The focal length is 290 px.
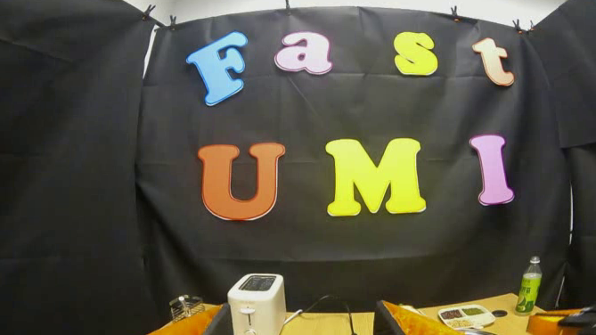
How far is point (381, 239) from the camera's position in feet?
2.932

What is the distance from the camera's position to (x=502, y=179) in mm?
858

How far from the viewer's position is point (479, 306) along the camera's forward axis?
62.1 cm

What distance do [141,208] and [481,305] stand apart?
1213 mm

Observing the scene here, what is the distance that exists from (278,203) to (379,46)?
0.809 m

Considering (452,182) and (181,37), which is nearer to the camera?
(452,182)

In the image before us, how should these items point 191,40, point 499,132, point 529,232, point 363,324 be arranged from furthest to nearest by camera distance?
point 191,40
point 499,132
point 529,232
point 363,324

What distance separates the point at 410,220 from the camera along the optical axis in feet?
2.953

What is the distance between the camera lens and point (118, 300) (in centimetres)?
70.7

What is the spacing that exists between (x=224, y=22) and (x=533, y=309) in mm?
1628

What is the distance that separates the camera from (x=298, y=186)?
94.6 centimetres

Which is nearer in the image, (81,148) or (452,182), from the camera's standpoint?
(81,148)

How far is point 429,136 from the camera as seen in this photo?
96.3cm

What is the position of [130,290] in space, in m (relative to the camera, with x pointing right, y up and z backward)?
(-0.584, -0.464, -0.770)

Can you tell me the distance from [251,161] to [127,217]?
1.624 ft

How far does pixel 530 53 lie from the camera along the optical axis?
92.7 centimetres

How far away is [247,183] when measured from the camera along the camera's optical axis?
37.45 inches

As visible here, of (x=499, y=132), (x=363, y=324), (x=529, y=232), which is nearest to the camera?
(x=363, y=324)

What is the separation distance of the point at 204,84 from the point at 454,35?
113.1cm

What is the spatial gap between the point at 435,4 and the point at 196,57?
4.282 ft

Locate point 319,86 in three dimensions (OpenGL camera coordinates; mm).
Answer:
(77, 339, -1012)

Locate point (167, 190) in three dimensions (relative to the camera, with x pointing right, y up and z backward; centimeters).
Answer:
(-46.7, -8.6, -93.5)

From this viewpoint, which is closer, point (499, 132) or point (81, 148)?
point (81, 148)
